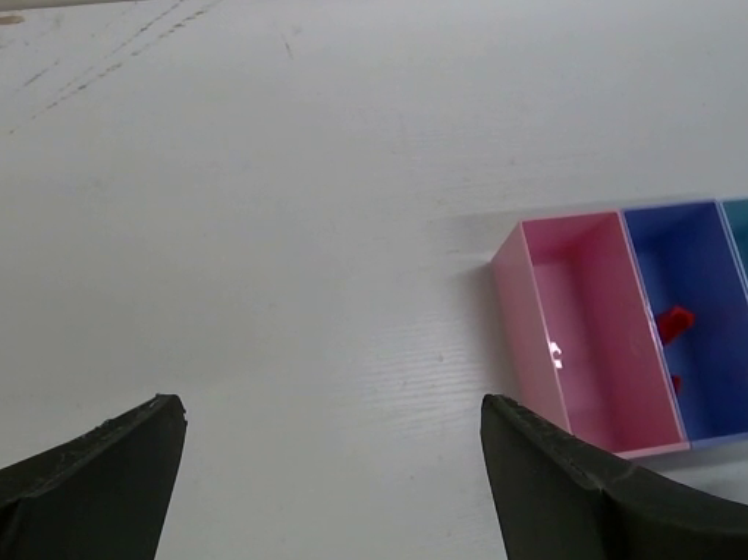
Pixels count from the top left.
In a selfie-style mirrored version of this photo, is the pink bin at (583, 336) on the right side?
no
If you covered the right half of this photo with your hand, would most of the pink bin at (583, 336) still be visible?
no
